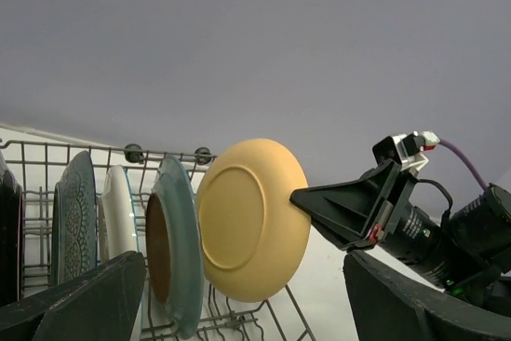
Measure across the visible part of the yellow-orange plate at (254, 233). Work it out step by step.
Physical size ≈ 17.7 cm
Edges: (247, 140), (259, 300)
Size in pixels = √((259 - 247)² + (300 - 140)²) = 160 px
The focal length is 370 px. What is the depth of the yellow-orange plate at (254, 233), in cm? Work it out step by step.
Distance from the camera = focal length · physical size / size in pixels = 370 · 17.7 / 160 = 40.9 cm
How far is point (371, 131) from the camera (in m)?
0.794
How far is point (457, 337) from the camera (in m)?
0.067
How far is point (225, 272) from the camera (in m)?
0.402
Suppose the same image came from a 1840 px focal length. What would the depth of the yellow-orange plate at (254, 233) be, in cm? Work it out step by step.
Distance from the camera = focal length · physical size / size in pixels = 1840 · 17.7 / 160 = 203.6 cm
